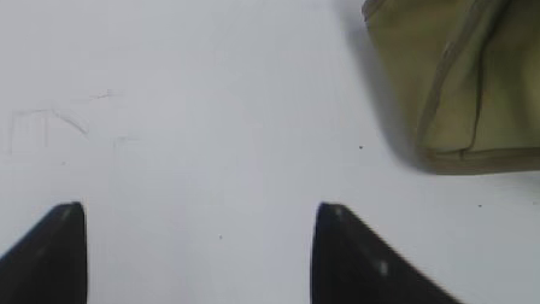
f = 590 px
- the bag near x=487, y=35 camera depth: 35.6 centimetres
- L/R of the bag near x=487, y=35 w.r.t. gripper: right
